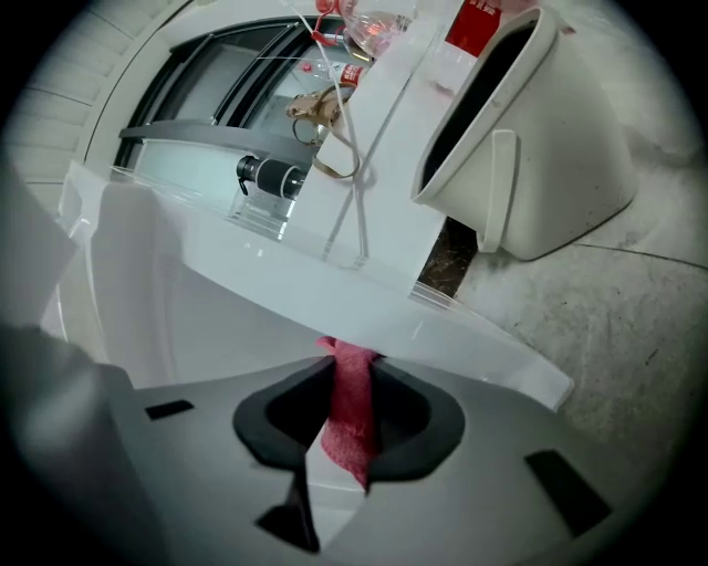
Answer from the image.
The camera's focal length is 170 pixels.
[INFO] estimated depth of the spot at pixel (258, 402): 4.8cm
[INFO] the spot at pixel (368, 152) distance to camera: 29.1cm
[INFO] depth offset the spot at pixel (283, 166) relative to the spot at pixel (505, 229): 22.6cm
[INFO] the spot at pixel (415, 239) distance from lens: 32.7cm
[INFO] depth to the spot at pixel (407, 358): 10.4cm
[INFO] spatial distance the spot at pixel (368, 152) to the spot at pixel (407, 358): 36.3cm
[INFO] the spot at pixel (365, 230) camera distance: 32.8cm
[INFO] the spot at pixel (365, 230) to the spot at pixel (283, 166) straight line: 29.7cm
